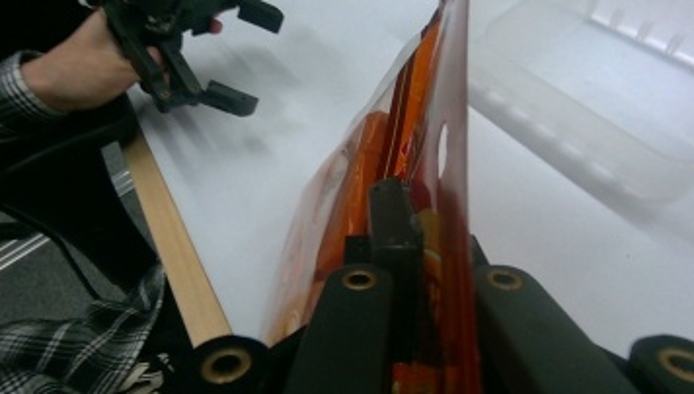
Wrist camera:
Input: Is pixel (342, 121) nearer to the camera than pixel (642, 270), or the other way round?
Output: pixel (642, 270)
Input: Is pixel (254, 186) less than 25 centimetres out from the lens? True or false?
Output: false
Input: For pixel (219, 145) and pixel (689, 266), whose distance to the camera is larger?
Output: pixel (219, 145)
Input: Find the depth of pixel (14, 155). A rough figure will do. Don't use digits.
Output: forty centimetres
